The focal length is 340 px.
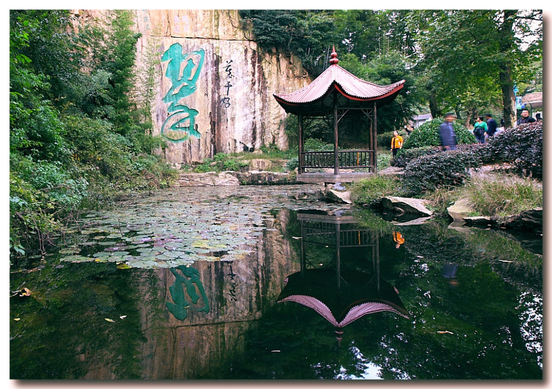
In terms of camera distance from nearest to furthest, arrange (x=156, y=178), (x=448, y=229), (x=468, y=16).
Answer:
(x=448, y=229) → (x=468, y=16) → (x=156, y=178)

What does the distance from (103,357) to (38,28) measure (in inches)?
252

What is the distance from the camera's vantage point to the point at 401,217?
5.75 metres

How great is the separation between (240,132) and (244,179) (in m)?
3.35

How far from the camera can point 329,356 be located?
61.9 inches

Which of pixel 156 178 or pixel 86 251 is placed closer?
pixel 86 251

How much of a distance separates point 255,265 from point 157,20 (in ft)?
49.3

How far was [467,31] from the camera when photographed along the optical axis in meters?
9.17

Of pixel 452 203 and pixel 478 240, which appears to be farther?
pixel 452 203

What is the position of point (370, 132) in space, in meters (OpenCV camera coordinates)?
(2.41, -1.57, 8.78)

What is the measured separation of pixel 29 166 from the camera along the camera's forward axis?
3600mm

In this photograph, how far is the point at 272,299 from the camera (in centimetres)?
228

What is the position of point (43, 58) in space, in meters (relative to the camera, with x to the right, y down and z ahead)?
(-4.45, -2.60, 6.59)

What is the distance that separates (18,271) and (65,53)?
5790 millimetres

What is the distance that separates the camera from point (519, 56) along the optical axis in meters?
8.69

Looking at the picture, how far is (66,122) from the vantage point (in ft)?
22.7

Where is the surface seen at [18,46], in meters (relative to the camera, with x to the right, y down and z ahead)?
(-2.80, -1.62, 3.76)

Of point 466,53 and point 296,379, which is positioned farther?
point 466,53

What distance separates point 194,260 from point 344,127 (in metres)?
14.3

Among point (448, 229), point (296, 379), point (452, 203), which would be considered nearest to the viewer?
point (296, 379)

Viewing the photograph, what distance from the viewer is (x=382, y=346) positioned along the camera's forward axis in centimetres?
165

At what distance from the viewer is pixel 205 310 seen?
6.93 ft

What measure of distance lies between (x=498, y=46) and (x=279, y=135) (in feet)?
32.0
